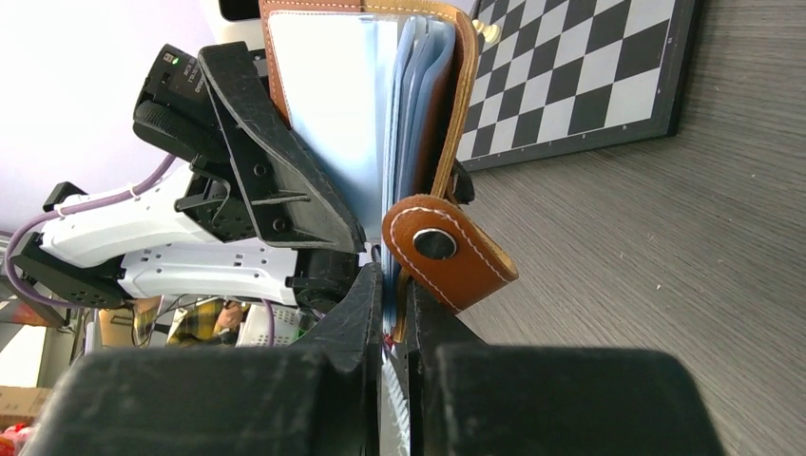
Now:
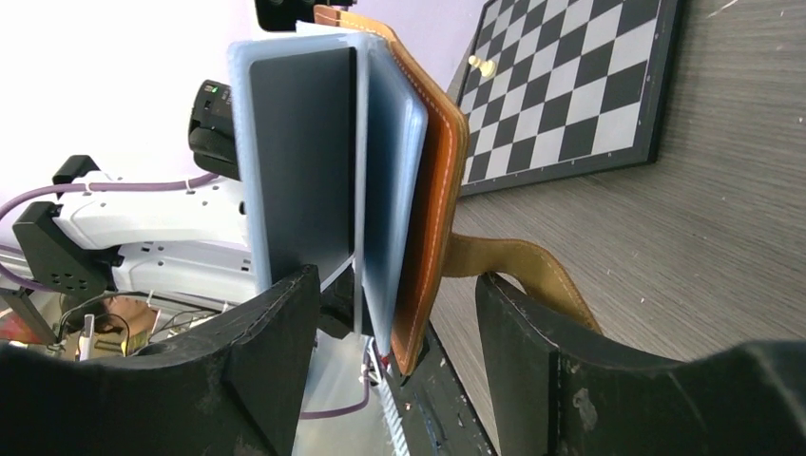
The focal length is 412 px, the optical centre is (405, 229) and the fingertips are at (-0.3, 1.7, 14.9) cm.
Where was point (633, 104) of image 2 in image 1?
[652, 71]
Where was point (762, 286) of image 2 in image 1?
[795, 274]
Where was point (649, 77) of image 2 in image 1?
[671, 38]
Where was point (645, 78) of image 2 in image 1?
[667, 40]
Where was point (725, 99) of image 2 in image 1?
[759, 62]
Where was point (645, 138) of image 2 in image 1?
[665, 108]
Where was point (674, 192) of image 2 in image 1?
[696, 168]
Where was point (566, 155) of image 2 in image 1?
[576, 128]
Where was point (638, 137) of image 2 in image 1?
[657, 107]
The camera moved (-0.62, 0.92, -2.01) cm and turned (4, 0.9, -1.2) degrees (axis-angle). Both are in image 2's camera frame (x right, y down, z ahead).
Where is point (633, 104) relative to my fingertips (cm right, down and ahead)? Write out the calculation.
Same point in image 1: (652, 71)
Lens distortion: small
With the camera's turn undone = (652, 71) rotated by (-4, -0.9, 1.2) degrees = (641, 109)
Shift in x = 641 - 633 = 8 px, too small to triangulate
Depth ≈ 30.2 cm
Right of the camera ≈ 16.9 cm
Down from the camera ≈ -9.2 cm
Offset = (right, down, depth) - fingertips = (16.9, -9.2, 30.2) - (-0.3, 1.7, 14.9) = (17.2, -10.9, 15.3) cm
Would closing now pinch that exact spot? no
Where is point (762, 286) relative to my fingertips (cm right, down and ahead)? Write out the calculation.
Same point in image 1: (795, 274)
Lens distortion: small
With the camera's turn undone = (795, 274) rotated by (-4, -0.9, 1.2) degrees = (786, 311)
Shift in y = 311 - 286 = 25 px
Pixels from centre = 311 - 229 = 82 px
Depth = (focal length * move down - pixels from centre * move ahead) / shift = (412 * 0.92 - 82 * (-2.01)) / 25 = (379.04 - (-164.82)) / 25 = 543.86 / 25 = 21.8 cm
Right of the camera ≈ 19.2 cm
Down from the camera ≈ 3.1 cm
Offset = (right, down, depth) - fingertips = (19.2, 3.1, 21.8) - (-0.3, 1.7, 14.9) = (19.5, 1.4, 6.9) cm
Would closing now pinch that exact spot? no
